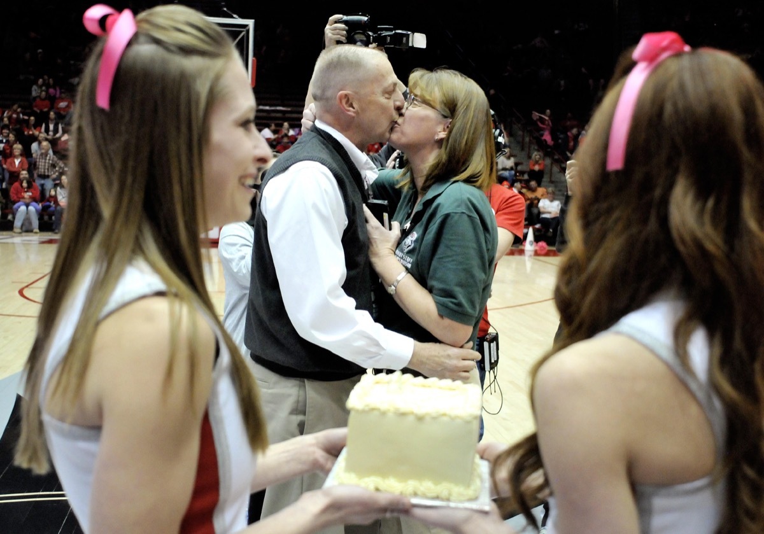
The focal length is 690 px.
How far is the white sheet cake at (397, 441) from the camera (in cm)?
139.4
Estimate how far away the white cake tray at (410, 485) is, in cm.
131.2
